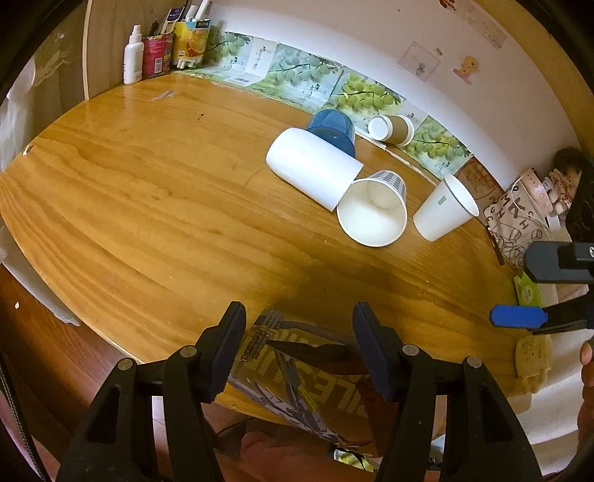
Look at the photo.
Tell me the distance from the camera to the spot at (236, 218). A rough figure will do. Write numbers in words. two hundred millimetres
Compute the depth of the spot at (247, 148) in camera coordinates. A rough figure will do. Write numbers in words. two hundred fifty-six millimetres
does the spot at (447, 336) sit closer to the lens than the spot at (445, 164) does yes
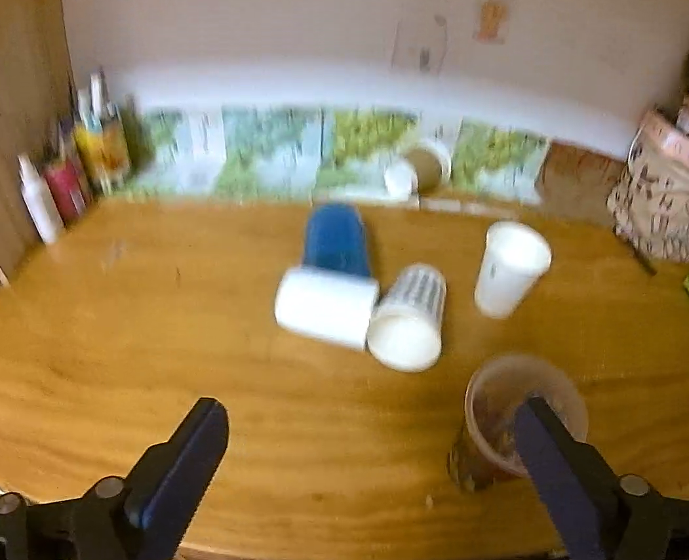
Tell me the distance from the camera to the spot at (383, 540). A rough figure will do. Write numbers in words. two hundred sixty-three millimetres
Compute the depth of the spot at (254, 36) in camera coordinates. A rough figure will do. Write numbers in words. four hundred seventy-two millimetres
does the spot at (123, 128) sit closer to the lens than the spot at (592, 327) does no
